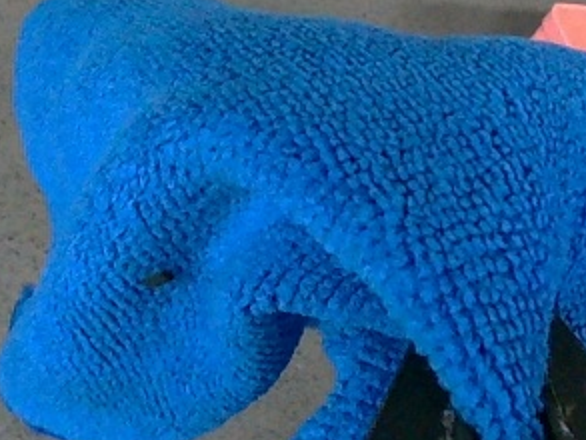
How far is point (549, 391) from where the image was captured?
0.075 m

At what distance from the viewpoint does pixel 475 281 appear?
7.8cm

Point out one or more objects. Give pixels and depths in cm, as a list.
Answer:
- towel (371, 201): 8.2 cm

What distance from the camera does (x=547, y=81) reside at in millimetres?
111

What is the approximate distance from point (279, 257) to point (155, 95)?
27mm

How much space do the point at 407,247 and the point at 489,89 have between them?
3.5cm

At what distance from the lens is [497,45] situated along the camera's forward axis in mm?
114

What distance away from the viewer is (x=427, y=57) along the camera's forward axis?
4.21 inches

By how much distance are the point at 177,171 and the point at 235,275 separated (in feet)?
0.060

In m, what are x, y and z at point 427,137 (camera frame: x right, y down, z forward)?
(0.015, -0.010, 0.090)

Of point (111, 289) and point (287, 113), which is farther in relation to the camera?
point (111, 289)

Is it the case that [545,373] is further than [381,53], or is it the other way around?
[381,53]

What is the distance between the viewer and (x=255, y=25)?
11.5 centimetres

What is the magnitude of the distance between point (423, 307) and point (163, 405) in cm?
7.0

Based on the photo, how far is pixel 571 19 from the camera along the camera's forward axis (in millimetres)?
549

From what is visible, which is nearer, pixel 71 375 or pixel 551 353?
pixel 551 353

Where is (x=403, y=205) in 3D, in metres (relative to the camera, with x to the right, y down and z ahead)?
(0.011, -0.002, 0.081)

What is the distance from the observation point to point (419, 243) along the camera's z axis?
0.079 metres
